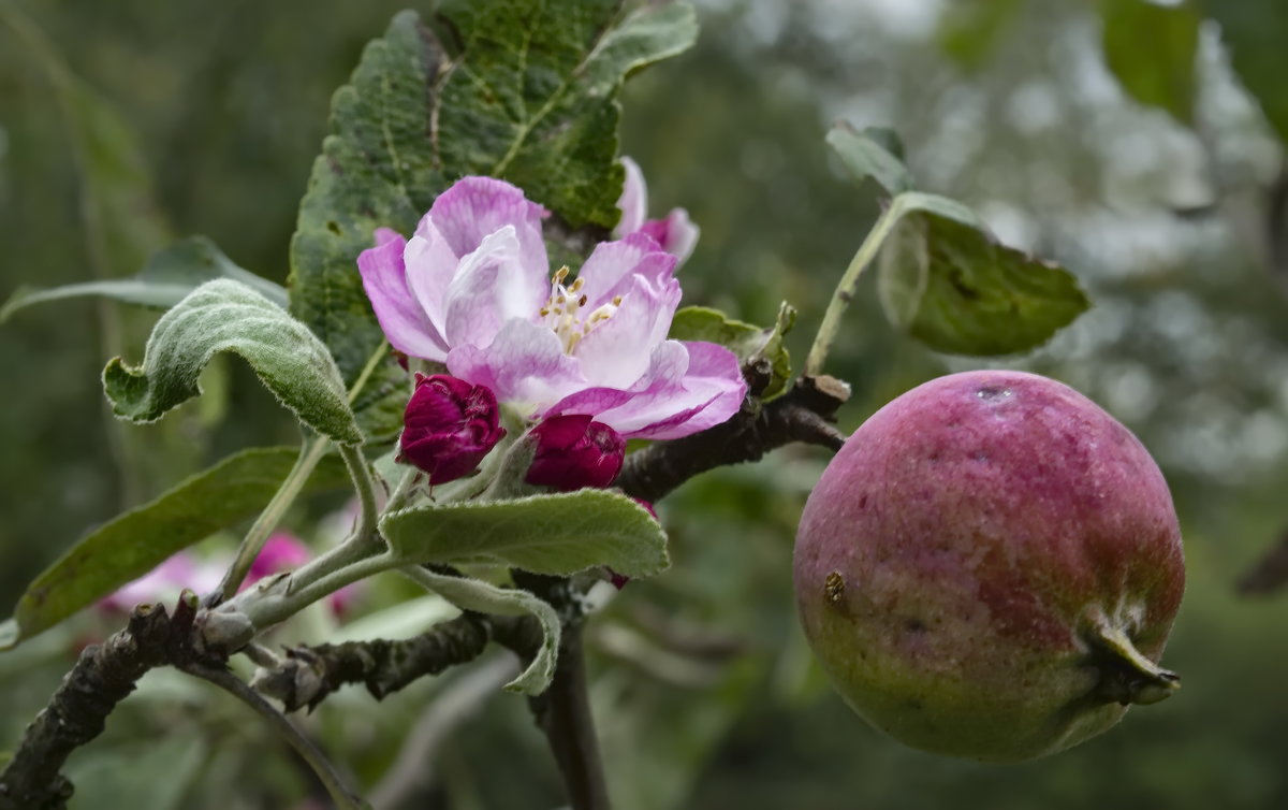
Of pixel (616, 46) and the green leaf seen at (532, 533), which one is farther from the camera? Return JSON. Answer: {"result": "pixel (616, 46)"}
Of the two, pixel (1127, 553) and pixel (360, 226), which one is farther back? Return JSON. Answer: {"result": "pixel (360, 226)"}
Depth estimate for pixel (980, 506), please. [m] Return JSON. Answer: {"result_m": 0.218}
